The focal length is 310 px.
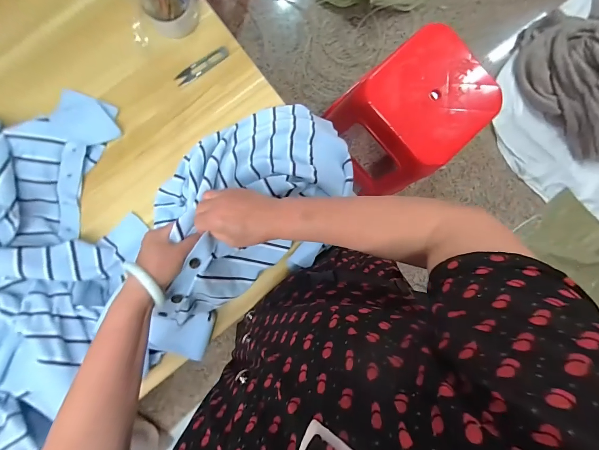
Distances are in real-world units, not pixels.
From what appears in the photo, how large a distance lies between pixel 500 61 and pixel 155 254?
159.0 centimetres

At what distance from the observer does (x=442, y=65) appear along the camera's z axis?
30.65 inches

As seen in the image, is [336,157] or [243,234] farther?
[336,157]

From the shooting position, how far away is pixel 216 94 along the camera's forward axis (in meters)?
0.543

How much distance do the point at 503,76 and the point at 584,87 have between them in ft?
0.964

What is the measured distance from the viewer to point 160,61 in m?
0.534

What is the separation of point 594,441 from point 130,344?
37.3 cm

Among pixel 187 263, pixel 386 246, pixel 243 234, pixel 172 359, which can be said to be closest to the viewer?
pixel 386 246

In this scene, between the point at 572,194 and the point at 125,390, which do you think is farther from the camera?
the point at 572,194

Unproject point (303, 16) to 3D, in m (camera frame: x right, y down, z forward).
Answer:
(0.016, -0.866, 1.243)

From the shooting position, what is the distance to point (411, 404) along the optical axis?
0.164 metres

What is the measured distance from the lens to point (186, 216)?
0.417m

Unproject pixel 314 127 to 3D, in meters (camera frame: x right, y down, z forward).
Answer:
(0.026, -0.166, 0.519)

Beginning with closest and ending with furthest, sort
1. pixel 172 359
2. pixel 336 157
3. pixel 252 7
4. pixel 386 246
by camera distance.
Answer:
pixel 386 246 → pixel 336 157 → pixel 172 359 → pixel 252 7

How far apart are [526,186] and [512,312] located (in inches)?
59.00

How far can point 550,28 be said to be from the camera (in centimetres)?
127.4

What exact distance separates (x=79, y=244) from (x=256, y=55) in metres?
1.035

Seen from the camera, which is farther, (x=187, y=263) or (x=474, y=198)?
(x=474, y=198)

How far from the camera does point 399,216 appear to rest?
29.7 centimetres

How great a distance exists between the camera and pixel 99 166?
532mm

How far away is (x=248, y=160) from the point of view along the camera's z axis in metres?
0.495

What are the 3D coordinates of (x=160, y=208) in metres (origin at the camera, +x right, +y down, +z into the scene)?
(-0.237, -0.030, 0.530)

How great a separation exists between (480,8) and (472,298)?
1.595m
